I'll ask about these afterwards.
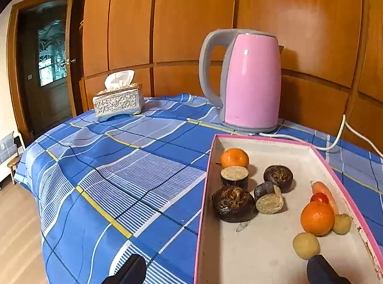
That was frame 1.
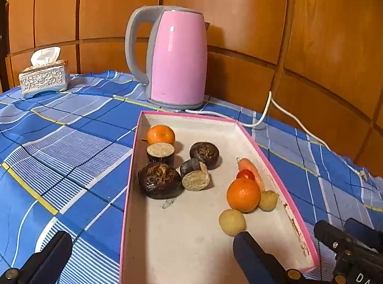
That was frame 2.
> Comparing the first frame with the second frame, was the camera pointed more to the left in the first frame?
yes
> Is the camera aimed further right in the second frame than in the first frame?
yes
